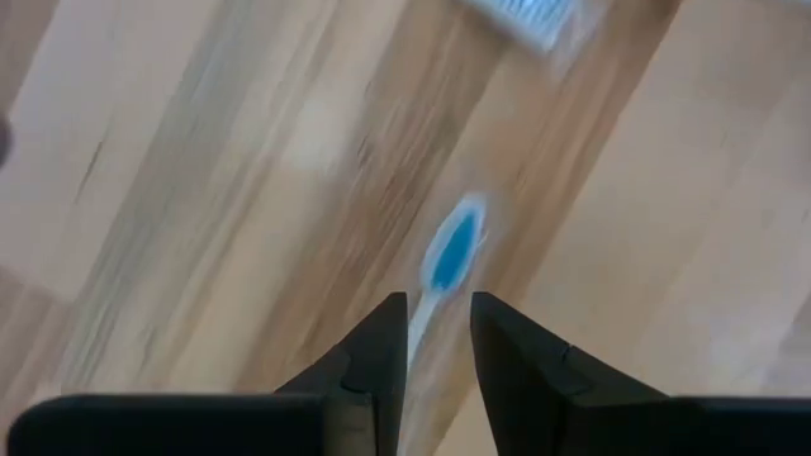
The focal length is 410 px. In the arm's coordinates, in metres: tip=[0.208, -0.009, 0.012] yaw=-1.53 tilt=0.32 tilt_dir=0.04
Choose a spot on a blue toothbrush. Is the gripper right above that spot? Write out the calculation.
Blue toothbrush: at (453, 251)
Going straight down, the gripper lands at: (439, 288)
Error right in the picture ≈ 0.004 m
Error up in the picture ≈ 0.012 m
Picture right, in the arm's axes = (cos(yaw), sin(yaw)) = (cos(-1.53), sin(-1.53)) = (0.041, -0.999)
Picture up, in the arm's axes = (-sin(yaw), cos(yaw)) = (0.999, 0.041)
Move = error right × picture right + error up × picture up = 0.004 × (0.041, -0.999) + 0.012 × (0.999, 0.041) = (0.012, -0.004) m
Goal = tip + move = (0.208, -0.009) + (0.012, -0.004) = (0.220, -0.013) m
Distance to move = √(0.012² + (-0.004)²) = 0.013 m
Lined up (within 0.02 m)? 0.013 < 0.02, so yes
